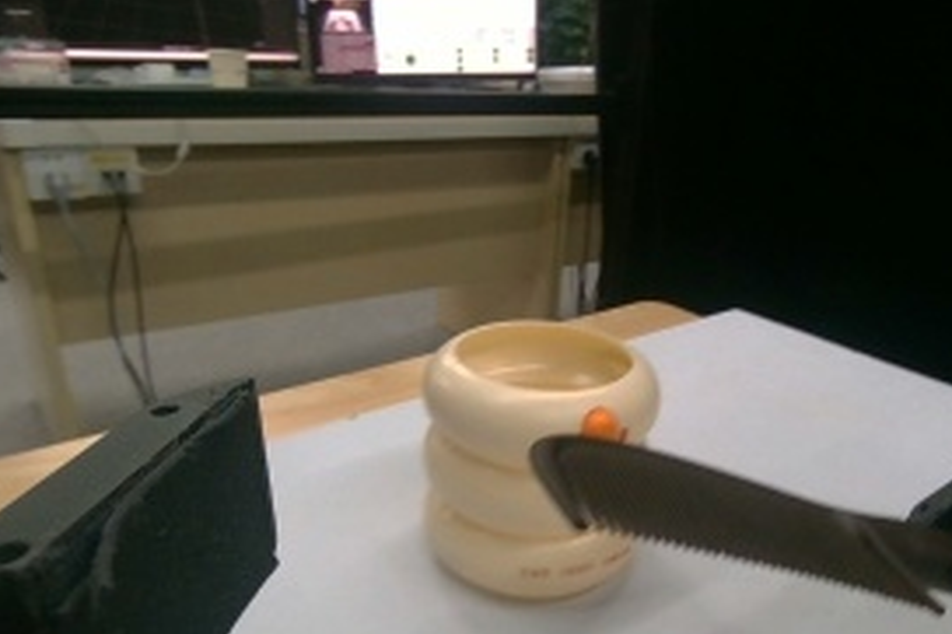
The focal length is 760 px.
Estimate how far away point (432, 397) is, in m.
0.318
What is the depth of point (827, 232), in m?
1.370
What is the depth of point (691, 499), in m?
0.182
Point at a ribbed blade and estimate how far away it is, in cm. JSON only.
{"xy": [628, 488], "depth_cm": 17.5}
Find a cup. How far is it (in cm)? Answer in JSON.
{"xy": [495, 541], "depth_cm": 32.2}
